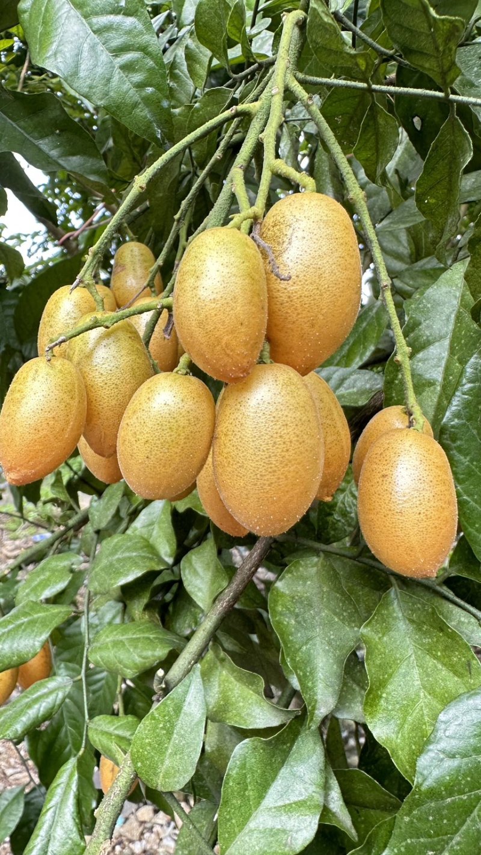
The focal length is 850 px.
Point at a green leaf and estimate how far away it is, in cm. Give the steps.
Position in the image: (322, 622)
Endpoints: (310, 723), (330, 557)
Size in pixels = √((330 − 310)² + (723 − 557)²) = 167 px
Physical size ≈ 3.7 cm
Distance from the camera = focal length × physical size / size in pixels = 850 × 3.7 / 167 = 18.8 cm
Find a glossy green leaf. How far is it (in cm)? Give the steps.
Position in the image: (172, 736)
Endpoints: (153, 786), (198, 665)
Size in pixels = √((198 − 153)² + (786 − 665)²) = 129 px
Physical size ≈ 2.7 cm
Distance from the camera = focal length × physical size / size in pixels = 850 × 2.7 / 129 = 17.8 cm
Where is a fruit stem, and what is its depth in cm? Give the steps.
Position in the image: (371, 245)
Endpoints: (290, 73), (423, 424)
Size in pixels = √((423 − 290)² + (424 − 73)²) = 375 px
Physical size ≈ 6.9 cm
Distance from the camera = focal length × physical size / size in pixels = 850 × 6.9 / 375 = 15.6 cm
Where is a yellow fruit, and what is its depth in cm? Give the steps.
Position in the image: (312, 279)
Endpoints: (306, 373), (312, 193)
Size in pixels = √((312 − 306)² + (373 − 193)²) = 180 px
Physical size ≈ 3.1 cm
Distance from the camera = focal length × physical size / size in pixels = 850 × 3.1 / 180 = 14.6 cm
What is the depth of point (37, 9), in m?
0.18
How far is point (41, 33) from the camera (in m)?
0.18
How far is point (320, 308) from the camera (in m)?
0.14
